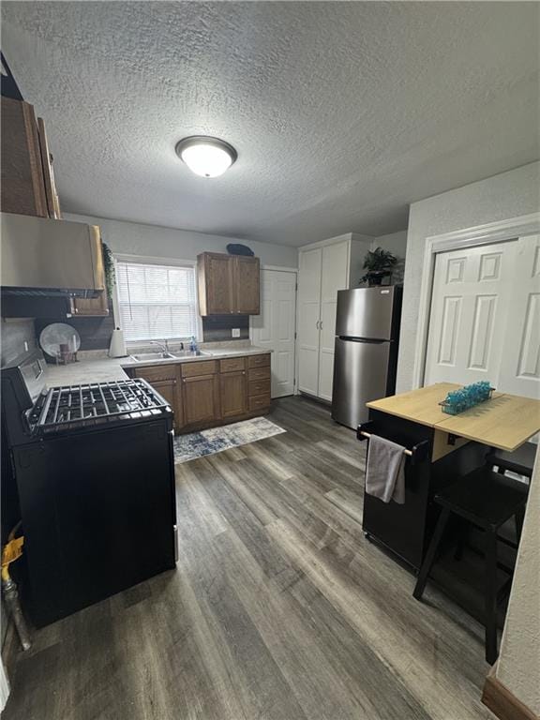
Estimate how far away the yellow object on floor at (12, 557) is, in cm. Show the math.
Edges: (20, 536), (7, 581)
Real size ≈ 20.2 cm
Size in the image = √((20 - 7)² + (581 - 536)²) = 47 px
Focal length ≈ 280 px
Distance from the camera = focal length × real size / size in the image = 280 × 20.2 / 47 = 120.3 cm
